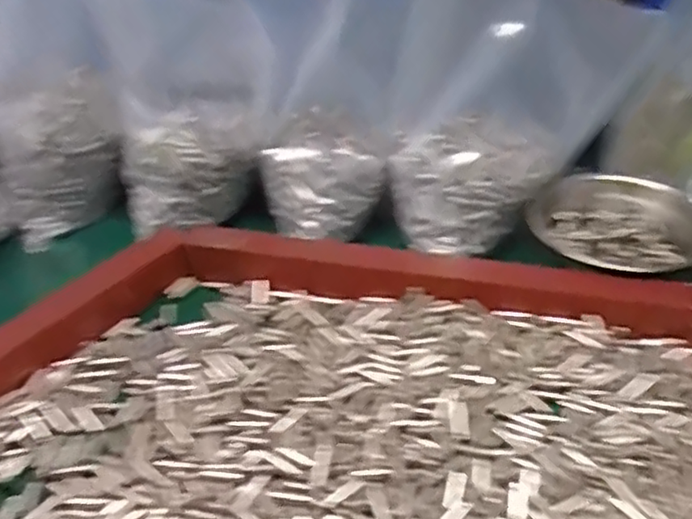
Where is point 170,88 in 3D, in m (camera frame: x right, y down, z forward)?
(-0.146, -0.143, 0.544)

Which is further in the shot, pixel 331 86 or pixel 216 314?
pixel 331 86

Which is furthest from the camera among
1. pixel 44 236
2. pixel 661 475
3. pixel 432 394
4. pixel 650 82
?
pixel 44 236

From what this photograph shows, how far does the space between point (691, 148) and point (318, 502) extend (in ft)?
1.32

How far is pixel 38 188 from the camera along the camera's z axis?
55.7 cm

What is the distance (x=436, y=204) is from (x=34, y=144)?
1.088 feet

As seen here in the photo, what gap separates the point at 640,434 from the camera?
1.158 ft

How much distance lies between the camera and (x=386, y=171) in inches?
19.90

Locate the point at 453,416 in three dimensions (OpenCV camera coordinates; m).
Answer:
(0.064, 0.093, 0.376)

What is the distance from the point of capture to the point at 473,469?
34.5cm

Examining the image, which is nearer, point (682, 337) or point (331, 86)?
point (682, 337)

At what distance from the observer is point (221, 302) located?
0.48m

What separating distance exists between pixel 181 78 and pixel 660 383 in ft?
1.39

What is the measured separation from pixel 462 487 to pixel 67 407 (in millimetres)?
240

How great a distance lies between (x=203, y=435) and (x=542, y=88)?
0.33 meters

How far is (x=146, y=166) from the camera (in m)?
0.53

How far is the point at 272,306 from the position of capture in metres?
0.47

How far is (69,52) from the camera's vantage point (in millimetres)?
579

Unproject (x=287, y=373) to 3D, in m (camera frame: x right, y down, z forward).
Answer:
(-0.036, 0.072, 0.407)

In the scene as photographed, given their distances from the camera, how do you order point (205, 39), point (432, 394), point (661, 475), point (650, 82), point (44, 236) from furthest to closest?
point (44, 236)
point (205, 39)
point (650, 82)
point (432, 394)
point (661, 475)

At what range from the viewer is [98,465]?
1.208ft

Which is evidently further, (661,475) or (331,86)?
(331,86)

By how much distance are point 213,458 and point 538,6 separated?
0.35 m
